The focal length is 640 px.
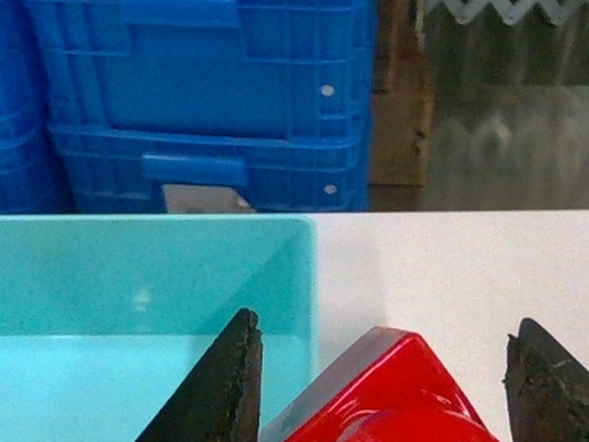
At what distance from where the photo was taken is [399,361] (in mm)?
93

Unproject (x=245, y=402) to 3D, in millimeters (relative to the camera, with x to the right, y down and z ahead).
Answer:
(-6, 21, 77)

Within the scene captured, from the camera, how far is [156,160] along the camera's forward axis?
2.086ft

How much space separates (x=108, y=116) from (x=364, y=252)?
0.947ft

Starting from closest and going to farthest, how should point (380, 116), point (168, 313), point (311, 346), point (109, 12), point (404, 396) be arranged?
point (404, 396), point (311, 346), point (168, 313), point (109, 12), point (380, 116)

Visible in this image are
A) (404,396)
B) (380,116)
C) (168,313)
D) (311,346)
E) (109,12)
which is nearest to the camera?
(404,396)

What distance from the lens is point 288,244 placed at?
1.374 ft

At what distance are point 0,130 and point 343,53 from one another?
33.3 cm

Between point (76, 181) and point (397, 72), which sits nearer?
point (76, 181)

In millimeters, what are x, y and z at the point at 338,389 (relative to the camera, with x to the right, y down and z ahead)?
(6, 23, 90)

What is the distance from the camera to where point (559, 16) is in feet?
4.650

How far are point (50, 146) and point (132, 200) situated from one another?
0.327 ft

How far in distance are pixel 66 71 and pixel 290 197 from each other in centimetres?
24.9

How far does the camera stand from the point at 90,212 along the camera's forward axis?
70.7 centimetres

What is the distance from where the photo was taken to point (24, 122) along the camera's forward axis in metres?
0.632

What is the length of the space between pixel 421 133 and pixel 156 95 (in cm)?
55.9

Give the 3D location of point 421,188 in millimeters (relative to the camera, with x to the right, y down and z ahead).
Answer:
(229, -60, 1152)

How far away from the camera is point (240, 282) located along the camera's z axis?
436mm

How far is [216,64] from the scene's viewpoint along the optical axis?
591 millimetres

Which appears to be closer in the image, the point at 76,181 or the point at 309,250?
the point at 309,250

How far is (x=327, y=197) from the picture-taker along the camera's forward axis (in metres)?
0.656

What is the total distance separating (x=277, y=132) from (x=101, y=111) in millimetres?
175

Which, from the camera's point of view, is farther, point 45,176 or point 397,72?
point 397,72
